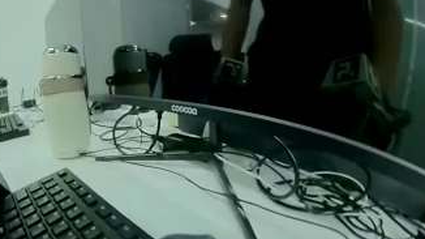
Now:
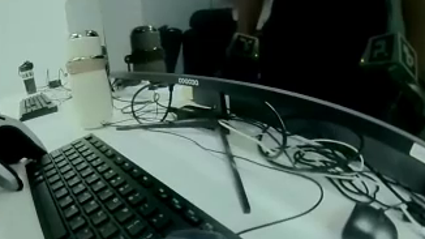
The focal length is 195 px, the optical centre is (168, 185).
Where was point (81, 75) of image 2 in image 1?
[56, 95]
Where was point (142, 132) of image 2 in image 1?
[126, 165]
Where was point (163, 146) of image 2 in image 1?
[152, 185]
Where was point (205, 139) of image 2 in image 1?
[200, 174]
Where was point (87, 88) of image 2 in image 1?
[62, 110]
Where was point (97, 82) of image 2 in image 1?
[73, 105]
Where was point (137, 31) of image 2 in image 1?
[121, 51]
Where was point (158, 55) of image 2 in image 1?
[142, 78]
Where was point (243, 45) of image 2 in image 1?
[230, 70]
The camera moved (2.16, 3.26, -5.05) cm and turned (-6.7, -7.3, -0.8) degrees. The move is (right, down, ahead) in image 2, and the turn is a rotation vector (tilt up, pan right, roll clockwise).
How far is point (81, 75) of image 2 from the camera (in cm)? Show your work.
Match in image 1: (56, 95)
Lens distortion: too large to triangulate
Estimated depth ≈ 35.6 cm
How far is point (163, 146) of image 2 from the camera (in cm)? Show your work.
Match in image 1: (152, 185)
Lens distortion: small
Corrected for the turn = (152, 185) rotated by (6.7, 7.3, 0.8) degrees = (177, 162)
Disparity in y = 162 - 146 = 16 px
Pixels from centre = 162 - 185 = -23 px
Depth = (focal length · move down - pixels from centre · move ahead) / disparity = (195 · 3.26 - (-23) · (-5.05)) / 16 = (635.7 - 116.15) / 16 = 519.55 / 16 = 32.5 cm
